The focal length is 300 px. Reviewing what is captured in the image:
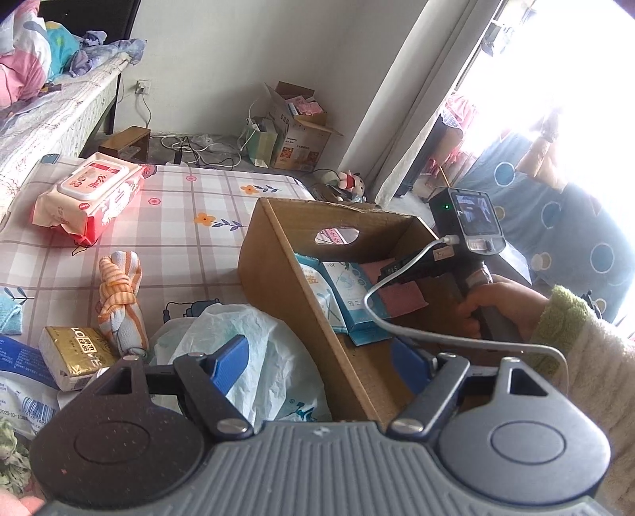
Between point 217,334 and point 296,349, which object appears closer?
point 217,334

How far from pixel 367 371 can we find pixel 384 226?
23.2 centimetres

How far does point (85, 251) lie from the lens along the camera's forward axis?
298 mm

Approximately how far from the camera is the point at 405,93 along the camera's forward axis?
55.72 inches

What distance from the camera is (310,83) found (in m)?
1.726

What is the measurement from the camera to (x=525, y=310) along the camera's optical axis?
247mm

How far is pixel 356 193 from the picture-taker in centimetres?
164.2

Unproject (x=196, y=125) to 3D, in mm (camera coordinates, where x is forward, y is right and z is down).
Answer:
(1617, -798, -934)

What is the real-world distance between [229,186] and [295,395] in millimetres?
449

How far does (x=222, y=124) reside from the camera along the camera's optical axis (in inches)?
66.47

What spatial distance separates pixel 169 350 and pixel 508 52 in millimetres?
2807

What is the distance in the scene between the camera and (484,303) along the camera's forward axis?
11.00 inches

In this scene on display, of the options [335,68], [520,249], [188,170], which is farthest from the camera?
[520,249]

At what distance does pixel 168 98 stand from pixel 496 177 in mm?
2486

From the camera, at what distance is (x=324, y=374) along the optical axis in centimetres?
22.2

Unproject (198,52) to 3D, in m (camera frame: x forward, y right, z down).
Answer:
(1.267, -0.712, -1.277)

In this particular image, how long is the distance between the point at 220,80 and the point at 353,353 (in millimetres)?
1805

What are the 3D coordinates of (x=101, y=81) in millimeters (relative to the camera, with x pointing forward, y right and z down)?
(677, -794, -684)

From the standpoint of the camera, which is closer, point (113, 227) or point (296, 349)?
point (296, 349)

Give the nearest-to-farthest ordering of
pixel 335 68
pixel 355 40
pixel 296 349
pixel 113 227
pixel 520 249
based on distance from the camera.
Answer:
pixel 296 349 < pixel 113 227 < pixel 355 40 < pixel 335 68 < pixel 520 249

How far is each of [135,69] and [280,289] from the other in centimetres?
179.7

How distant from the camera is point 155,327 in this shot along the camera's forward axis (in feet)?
0.927
